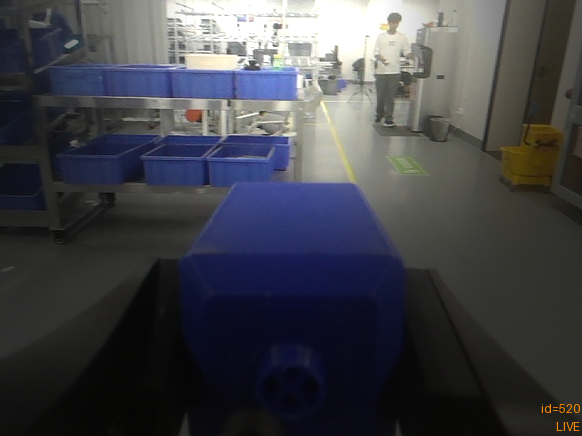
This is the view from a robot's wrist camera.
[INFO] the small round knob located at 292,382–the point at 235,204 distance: 1.9 inches
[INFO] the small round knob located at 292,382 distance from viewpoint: 3.0 inches
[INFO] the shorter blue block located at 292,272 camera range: 3.1 inches
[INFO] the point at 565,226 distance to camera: 115.2 inches
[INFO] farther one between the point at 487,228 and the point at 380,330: The point at 487,228
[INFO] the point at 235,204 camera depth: 4.4 inches
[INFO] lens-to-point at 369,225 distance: 3.8 inches
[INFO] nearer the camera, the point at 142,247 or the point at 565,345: The point at 565,345
